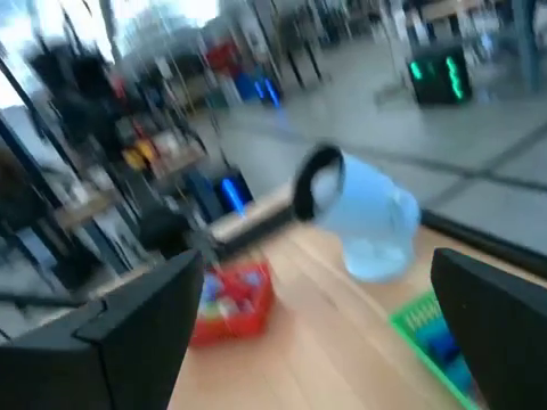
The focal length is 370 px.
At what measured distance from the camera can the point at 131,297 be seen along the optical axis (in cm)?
7.5

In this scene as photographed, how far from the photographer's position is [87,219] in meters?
1.810

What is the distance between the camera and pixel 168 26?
574.4 cm

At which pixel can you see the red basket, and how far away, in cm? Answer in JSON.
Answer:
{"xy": [231, 302], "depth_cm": 52.3}

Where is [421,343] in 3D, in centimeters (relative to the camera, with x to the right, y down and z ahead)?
(14.5, 13.6, 35.6)

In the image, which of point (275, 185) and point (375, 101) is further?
point (375, 101)

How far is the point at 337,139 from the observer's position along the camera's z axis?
12.607ft

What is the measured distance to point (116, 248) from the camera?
186.4cm

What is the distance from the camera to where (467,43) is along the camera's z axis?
10.250 feet

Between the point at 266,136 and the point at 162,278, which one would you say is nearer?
the point at 162,278

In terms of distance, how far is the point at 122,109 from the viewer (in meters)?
0.533

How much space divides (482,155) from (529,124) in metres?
0.447

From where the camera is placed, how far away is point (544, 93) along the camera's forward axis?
2776 mm

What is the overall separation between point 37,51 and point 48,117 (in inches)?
4.62

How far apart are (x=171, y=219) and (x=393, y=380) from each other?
0.445 m

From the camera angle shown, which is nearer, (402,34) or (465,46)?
(465,46)

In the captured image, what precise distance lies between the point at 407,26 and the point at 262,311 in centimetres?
409.1

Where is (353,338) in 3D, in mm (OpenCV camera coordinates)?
(97, 161, 441)
